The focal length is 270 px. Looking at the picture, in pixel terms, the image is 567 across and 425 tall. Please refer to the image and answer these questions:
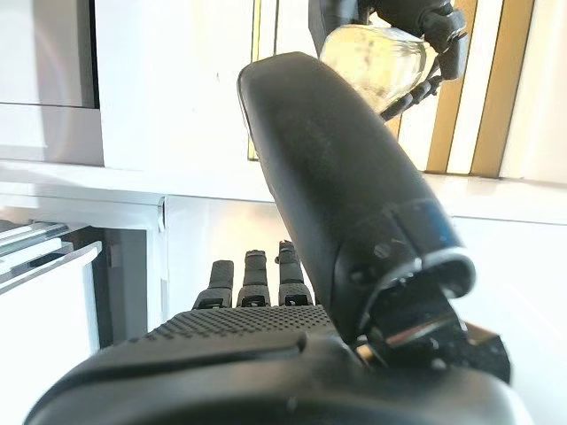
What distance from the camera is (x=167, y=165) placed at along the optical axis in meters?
0.27

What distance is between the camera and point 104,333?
42.5cm

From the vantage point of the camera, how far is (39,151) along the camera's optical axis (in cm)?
28.1

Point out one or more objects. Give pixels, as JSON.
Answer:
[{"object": "bottle", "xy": [372, 66]}]

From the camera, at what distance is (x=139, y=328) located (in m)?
0.42

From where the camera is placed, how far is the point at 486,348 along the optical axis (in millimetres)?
56

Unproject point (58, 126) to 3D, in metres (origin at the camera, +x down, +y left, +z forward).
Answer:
(-0.083, 0.223, 0.273)

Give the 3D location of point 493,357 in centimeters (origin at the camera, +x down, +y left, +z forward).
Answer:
(3.1, -4.4, 5.5)

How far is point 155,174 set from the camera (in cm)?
26.8

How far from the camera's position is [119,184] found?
0.27 meters

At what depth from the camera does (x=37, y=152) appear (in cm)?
28.1
